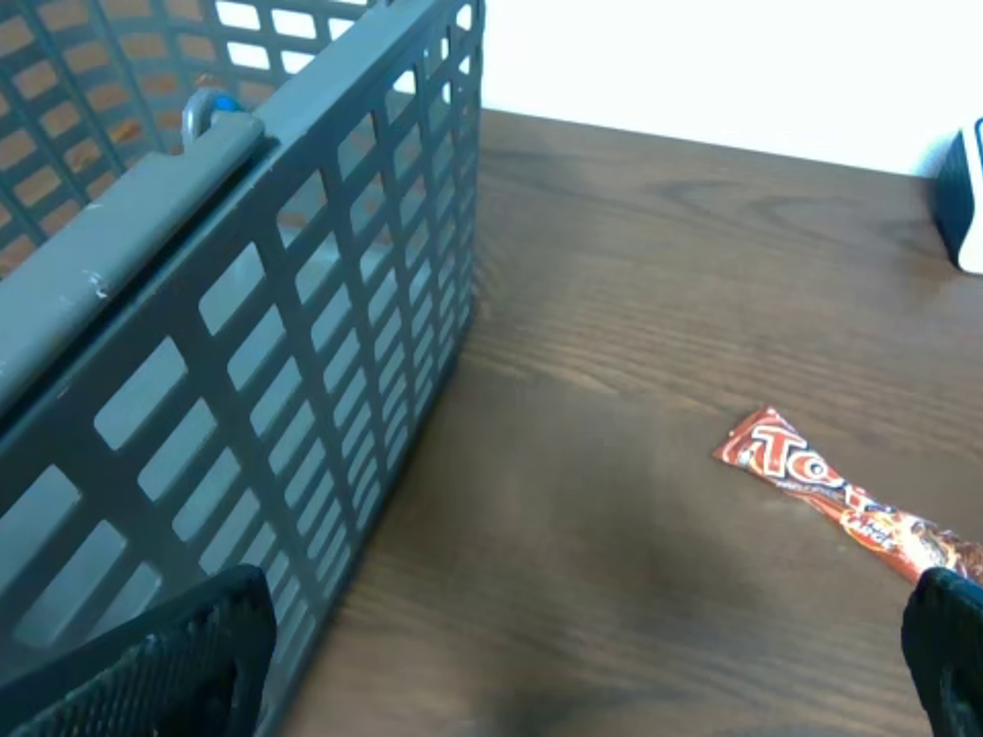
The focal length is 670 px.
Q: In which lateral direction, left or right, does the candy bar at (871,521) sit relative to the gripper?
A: right
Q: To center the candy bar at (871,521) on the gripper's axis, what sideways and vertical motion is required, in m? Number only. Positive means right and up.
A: (0.172, -0.184)
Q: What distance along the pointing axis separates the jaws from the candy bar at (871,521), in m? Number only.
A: 0.246
